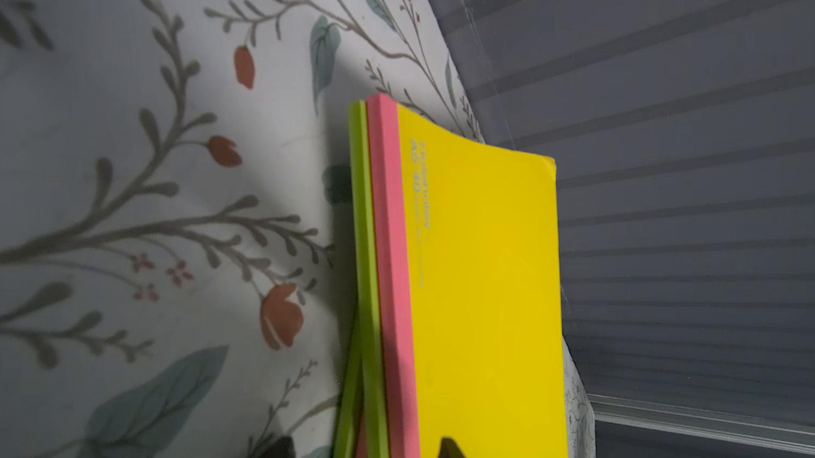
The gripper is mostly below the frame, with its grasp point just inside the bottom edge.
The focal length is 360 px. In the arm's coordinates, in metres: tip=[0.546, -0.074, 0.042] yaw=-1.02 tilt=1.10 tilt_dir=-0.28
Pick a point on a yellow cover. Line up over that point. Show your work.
Yellow cover: at (481, 224)
Spot straight below the gripper: (311, 444)
Gap right in the picture ≈ 0.068 m
Gap up in the picture ≈ 0.070 m
Picture right, in the arm's axes = (cos(yaw), sin(yaw)) = (cos(-1.02), sin(-1.02)) = (0.523, -0.852)
Picture up, in the arm's axes = (-sin(yaw), cos(yaw)) = (0.852, 0.523)
Move = gap right × picture right + gap up × picture up = 0.068 × (0.523, -0.852) + 0.070 × (0.852, 0.523) = (0.095, -0.021) m
New position = tip + move = (0.546, -0.074) + (0.095, -0.021) = (0.641, -0.095) m
Distance to move = √(0.095² + (-0.021)²) = 0.097 m
Already lined up (within 0.02 m)? 0.097 ≥ 0.02, so no
